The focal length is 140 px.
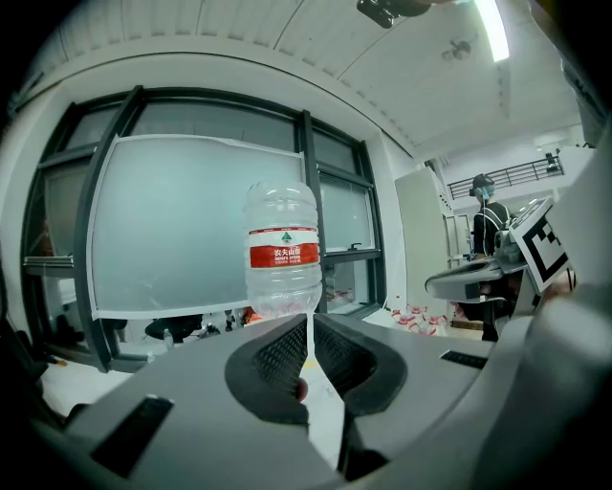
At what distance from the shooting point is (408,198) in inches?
50.52

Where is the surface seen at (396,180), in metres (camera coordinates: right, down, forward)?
(1.003, -0.708, 1.390)

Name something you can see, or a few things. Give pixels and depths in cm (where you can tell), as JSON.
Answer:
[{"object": "person", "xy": [485, 225]}, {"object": "bottle", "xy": [284, 252], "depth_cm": 35.4}]

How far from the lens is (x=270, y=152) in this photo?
3.453 ft

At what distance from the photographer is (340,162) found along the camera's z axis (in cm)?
156.9

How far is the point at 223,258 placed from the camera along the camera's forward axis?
834 millimetres

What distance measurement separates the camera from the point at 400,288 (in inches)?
52.42

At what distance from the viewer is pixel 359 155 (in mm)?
1738

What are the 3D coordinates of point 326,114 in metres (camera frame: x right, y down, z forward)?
(0.219, -1.423, 1.268)

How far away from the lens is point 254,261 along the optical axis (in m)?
0.36

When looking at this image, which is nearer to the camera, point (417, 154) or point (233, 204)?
point (233, 204)

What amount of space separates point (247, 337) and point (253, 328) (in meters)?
0.01

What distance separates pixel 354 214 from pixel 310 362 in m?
1.41

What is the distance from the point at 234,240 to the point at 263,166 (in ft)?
2.00

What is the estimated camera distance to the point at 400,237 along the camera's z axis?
4.493 ft

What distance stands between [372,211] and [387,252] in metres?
0.51

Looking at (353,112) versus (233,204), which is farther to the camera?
(353,112)

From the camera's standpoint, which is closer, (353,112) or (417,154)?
(353,112)
